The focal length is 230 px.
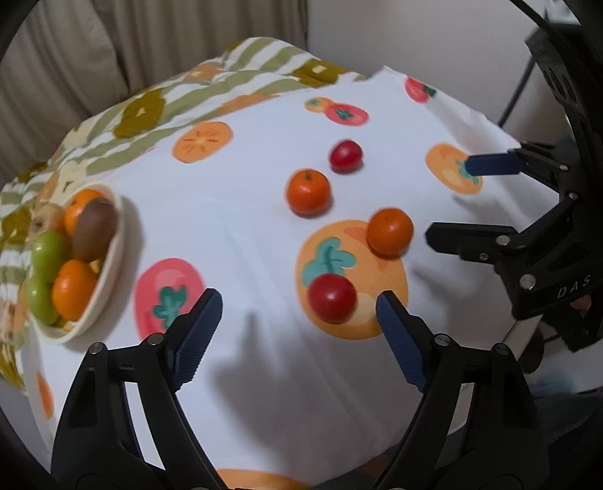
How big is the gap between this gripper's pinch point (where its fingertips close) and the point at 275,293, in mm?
42

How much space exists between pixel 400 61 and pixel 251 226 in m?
0.932

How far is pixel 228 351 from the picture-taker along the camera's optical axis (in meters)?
0.144

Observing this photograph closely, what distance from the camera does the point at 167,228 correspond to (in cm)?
20.0

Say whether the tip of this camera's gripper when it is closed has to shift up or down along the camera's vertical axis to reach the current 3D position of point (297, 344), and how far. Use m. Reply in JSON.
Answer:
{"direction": "down", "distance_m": 0.043}

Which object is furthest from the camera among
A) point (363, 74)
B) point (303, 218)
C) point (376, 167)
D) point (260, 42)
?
point (363, 74)

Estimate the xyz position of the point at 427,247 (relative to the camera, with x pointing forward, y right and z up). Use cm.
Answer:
(18.0, 11.1, -1.4)

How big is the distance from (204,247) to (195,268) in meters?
0.020

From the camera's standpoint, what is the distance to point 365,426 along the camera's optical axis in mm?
112

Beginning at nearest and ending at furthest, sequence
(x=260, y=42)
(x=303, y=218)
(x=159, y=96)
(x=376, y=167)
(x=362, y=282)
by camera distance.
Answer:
1. (x=362, y=282)
2. (x=303, y=218)
3. (x=376, y=167)
4. (x=159, y=96)
5. (x=260, y=42)

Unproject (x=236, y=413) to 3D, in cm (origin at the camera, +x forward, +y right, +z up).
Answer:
(11.9, -4.4, -12.6)

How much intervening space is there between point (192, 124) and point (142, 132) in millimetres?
233

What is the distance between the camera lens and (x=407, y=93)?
313 mm

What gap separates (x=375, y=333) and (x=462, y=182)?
200mm

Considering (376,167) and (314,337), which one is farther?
(376,167)

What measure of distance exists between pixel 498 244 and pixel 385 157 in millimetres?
187

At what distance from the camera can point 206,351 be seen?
14.3 cm

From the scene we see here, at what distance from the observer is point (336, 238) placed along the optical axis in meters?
0.188

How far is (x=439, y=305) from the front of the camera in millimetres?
154

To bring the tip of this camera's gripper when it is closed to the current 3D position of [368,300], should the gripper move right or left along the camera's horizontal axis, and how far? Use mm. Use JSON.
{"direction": "right", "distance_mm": 51}

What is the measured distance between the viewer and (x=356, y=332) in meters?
0.149

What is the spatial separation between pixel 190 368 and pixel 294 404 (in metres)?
0.091

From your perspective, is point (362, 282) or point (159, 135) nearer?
point (362, 282)

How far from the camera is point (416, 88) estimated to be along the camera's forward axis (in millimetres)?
301

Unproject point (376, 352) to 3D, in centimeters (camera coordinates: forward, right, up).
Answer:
(14.0, 5.3, -8.5)

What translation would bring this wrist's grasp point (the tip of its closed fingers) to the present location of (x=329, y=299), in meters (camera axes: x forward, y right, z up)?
(0.010, 0.018, -0.008)

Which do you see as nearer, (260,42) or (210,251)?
(210,251)
